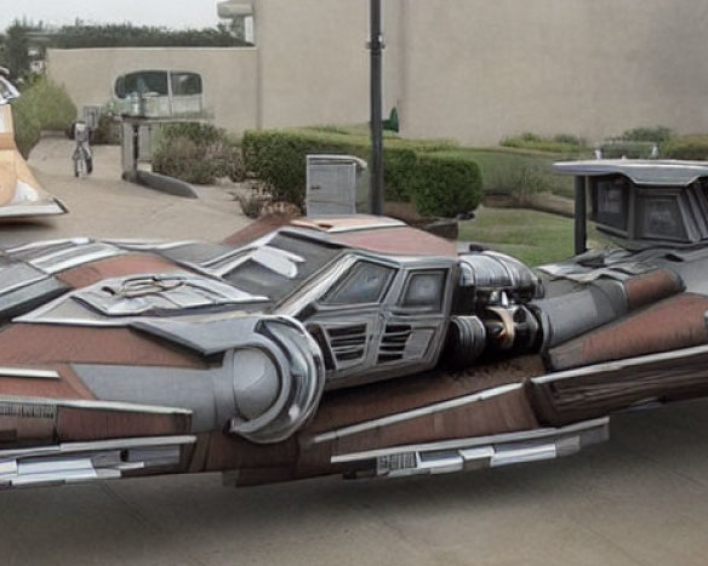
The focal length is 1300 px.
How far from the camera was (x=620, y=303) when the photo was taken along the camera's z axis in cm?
887

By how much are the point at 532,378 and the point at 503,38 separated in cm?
2835

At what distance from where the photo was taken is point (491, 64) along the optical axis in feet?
116

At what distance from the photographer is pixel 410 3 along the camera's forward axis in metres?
34.2

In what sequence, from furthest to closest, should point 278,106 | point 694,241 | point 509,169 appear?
1. point 278,106
2. point 509,169
3. point 694,241

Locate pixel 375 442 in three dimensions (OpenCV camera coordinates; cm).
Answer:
(13, 96, 781)

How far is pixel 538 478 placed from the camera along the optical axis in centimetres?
892

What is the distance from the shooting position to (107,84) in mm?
34801

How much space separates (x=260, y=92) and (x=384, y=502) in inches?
1077

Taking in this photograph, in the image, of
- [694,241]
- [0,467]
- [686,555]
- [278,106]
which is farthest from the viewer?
[278,106]

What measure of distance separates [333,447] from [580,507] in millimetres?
1799

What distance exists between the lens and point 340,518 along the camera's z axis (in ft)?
26.5

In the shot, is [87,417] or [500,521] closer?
[87,417]

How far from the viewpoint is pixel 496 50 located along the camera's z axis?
3550 centimetres

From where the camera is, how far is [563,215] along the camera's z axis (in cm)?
2111

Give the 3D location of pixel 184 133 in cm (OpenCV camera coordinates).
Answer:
(-348, -307, 2674)

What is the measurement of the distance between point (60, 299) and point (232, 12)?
98.3 ft

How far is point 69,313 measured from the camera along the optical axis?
7658 millimetres

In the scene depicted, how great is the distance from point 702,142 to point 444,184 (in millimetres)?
4698

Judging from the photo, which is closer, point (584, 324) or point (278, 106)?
point (584, 324)

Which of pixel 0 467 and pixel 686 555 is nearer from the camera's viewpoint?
pixel 0 467

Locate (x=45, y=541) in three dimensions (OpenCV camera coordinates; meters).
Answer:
(-1.79, 1.50, 7.57)

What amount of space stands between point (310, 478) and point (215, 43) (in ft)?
164
